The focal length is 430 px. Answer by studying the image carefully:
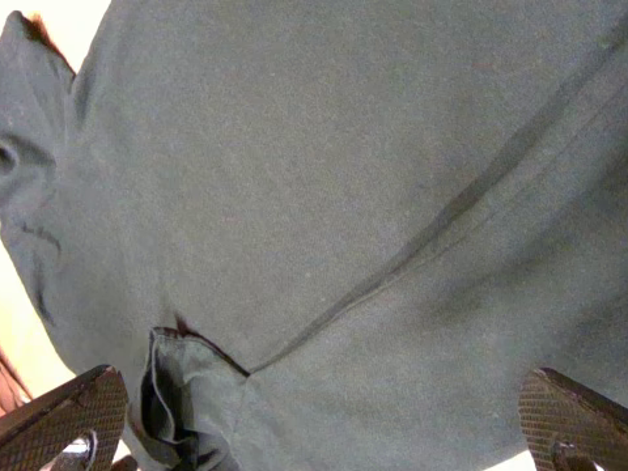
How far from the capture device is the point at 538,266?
0.19 meters

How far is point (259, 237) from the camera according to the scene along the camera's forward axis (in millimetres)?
271

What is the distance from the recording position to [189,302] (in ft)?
1.06

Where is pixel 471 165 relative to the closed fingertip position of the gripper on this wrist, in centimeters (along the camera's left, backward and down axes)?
(-7.1, -9.7, -6.7)

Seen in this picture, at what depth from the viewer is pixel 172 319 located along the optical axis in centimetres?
34.3

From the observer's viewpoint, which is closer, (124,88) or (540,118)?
(540,118)

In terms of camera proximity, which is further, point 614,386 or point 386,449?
point 386,449

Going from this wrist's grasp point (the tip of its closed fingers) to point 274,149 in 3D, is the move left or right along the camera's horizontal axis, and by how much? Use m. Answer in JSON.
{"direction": "left", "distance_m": 0.025}

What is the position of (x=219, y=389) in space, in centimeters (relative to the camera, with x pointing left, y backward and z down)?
(7.4, -33.4, 12.0)

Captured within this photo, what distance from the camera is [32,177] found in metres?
0.39

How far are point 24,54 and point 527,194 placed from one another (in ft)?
1.29

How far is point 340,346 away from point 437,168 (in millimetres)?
123

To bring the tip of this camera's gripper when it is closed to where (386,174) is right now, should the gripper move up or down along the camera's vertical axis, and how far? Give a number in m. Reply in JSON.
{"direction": "up", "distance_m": 0.065}

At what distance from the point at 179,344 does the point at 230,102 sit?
0.649 feet

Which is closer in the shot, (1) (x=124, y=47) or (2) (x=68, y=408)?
(2) (x=68, y=408)

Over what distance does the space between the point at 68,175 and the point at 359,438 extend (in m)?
0.32

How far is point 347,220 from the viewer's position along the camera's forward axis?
23.4 centimetres

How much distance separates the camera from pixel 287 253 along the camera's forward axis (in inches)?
10.31

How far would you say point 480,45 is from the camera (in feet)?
0.58

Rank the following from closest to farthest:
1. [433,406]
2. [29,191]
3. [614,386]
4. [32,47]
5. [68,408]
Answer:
[68,408] < [614,386] < [433,406] < [32,47] < [29,191]

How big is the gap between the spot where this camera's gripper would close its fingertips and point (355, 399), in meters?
0.18

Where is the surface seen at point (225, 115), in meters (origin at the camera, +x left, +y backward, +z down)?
(0.054, -0.259, -0.073)

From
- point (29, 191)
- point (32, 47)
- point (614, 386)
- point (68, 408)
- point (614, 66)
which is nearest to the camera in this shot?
point (68, 408)

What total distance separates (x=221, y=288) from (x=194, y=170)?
0.08 m

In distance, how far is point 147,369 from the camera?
1.215ft

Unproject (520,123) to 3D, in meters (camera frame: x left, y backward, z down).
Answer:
(-0.088, -0.178, -0.048)
